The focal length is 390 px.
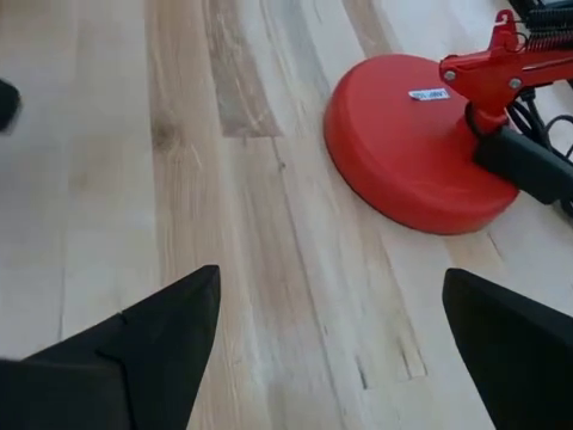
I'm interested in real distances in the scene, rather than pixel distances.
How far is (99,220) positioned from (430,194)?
18.8 centimetres

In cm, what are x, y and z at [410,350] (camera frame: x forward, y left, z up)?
(20.7, -6.7, -7.4)

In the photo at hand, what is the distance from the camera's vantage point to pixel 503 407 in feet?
0.260

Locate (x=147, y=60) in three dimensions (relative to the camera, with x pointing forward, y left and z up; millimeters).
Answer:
(270, 96, 107)

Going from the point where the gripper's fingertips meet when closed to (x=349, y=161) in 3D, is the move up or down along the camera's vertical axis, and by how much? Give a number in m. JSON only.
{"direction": "up", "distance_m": 0.053}

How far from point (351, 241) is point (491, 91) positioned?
12.5 cm

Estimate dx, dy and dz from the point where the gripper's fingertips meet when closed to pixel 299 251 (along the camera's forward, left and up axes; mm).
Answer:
(114, 6, -2)

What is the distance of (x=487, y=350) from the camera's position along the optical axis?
84 mm

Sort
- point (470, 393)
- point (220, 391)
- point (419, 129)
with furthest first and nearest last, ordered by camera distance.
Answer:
point (419, 129), point (470, 393), point (220, 391)

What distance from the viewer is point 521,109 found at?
0.857 feet

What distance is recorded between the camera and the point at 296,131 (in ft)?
0.878

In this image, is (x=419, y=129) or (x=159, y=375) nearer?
(x=159, y=375)

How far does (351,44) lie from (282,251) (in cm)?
21.0

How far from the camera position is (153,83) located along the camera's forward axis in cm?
26.1

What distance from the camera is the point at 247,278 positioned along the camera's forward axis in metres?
0.207

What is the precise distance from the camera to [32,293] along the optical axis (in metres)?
0.181

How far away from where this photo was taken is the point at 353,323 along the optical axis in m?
0.208

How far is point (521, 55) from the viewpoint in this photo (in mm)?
210

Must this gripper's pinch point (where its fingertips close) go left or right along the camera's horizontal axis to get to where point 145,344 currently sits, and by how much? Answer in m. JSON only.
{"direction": "left", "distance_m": 0.037}

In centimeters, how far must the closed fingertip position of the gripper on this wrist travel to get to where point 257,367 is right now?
9.9

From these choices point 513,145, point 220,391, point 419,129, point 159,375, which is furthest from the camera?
point 419,129

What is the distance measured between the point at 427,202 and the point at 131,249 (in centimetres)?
17.0

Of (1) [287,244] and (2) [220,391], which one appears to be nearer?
(2) [220,391]

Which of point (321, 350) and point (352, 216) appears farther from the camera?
point (352, 216)

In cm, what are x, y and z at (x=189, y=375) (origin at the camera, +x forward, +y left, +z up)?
(8.4, 2.1, -3.5)

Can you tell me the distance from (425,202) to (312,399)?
12.9cm

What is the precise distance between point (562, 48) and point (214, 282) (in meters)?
0.219
